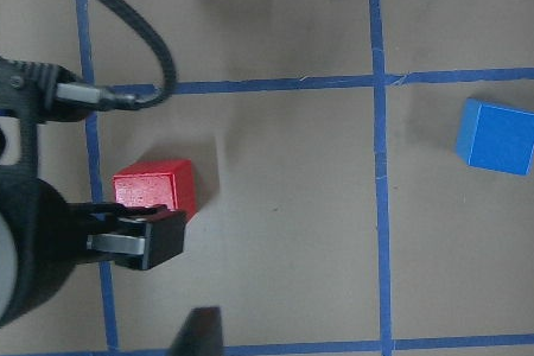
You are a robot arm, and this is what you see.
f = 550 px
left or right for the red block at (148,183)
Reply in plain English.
With the gripper as reference, the red block at (148,183) sits to the left.
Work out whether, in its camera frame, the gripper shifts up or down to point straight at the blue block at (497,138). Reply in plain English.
To point right at the blue block at (497,138), the image-frame shift for the gripper is up.
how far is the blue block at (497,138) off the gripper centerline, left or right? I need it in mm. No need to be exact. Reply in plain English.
The side-to-side move that centers the gripper on the blue block at (497,138) is 104 mm to the right.
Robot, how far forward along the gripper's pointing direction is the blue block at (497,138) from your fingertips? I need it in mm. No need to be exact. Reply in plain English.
To be level with the blue block at (497,138), the gripper must still advance 266 mm.
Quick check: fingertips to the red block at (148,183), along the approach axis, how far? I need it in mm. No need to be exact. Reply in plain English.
The approach-axis offset between the TCP and the red block at (148,183) is 264 mm.
